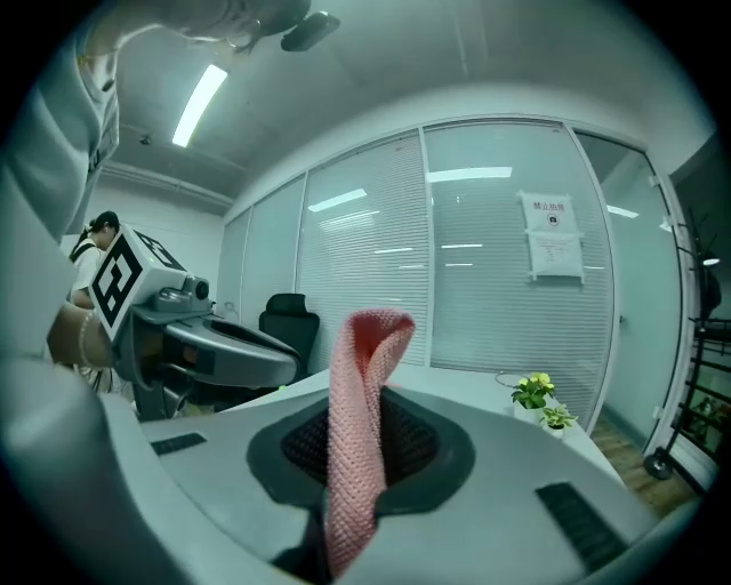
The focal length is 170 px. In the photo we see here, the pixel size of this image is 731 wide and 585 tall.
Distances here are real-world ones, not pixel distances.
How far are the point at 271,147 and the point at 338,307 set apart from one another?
95.04 inches

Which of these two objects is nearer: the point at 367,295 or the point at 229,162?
the point at 367,295

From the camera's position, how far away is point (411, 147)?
924mm

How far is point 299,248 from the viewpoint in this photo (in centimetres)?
133.2

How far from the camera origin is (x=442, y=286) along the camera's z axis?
0.846 meters

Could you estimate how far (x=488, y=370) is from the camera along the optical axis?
71.3 centimetres

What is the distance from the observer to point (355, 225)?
1.096 metres

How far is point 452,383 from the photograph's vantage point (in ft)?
2.061

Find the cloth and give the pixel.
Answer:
(359, 434)

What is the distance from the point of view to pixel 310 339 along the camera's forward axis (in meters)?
1.121

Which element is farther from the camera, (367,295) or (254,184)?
(254,184)

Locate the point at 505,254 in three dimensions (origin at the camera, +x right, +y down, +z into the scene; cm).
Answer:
(68.5, -20.6, 70.0)

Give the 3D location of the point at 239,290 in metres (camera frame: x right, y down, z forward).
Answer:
(-1.553, -0.064, 1.824)

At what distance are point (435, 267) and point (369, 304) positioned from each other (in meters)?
0.434

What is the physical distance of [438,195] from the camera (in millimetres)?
857

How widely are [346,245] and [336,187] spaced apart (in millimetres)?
505

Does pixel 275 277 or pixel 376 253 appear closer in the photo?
pixel 376 253

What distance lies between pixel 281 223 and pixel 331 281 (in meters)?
0.879
